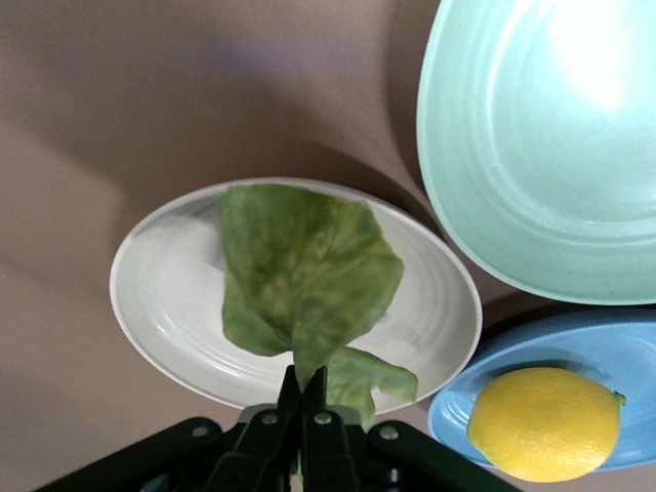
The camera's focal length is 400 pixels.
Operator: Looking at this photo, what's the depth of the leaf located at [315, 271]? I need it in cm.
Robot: approx. 15.8 centimeters
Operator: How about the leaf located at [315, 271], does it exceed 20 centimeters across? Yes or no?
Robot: no
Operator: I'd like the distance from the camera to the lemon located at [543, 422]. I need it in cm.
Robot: approx. 22.2 centimeters
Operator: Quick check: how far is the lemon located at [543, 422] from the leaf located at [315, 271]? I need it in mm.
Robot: approx. 167 millimeters
